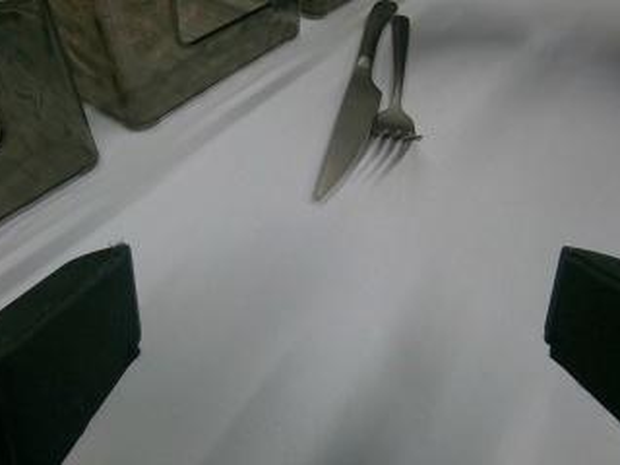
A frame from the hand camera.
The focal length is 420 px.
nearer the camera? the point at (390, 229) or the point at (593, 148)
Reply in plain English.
Going with the point at (390, 229).
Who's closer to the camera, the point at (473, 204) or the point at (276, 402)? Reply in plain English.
The closer one is the point at (276, 402).
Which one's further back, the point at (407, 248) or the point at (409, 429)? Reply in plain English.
Looks like the point at (407, 248).
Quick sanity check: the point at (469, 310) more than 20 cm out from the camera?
No.
